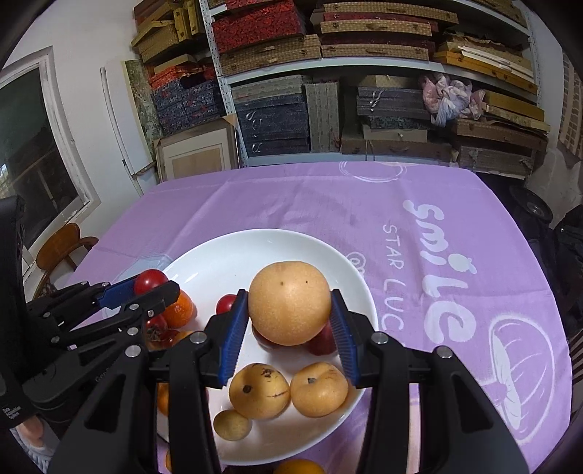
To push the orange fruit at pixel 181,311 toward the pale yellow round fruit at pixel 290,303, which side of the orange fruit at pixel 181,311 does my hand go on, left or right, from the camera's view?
left
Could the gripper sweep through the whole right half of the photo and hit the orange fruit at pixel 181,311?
no
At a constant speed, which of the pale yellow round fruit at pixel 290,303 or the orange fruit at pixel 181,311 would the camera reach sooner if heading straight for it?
the pale yellow round fruit
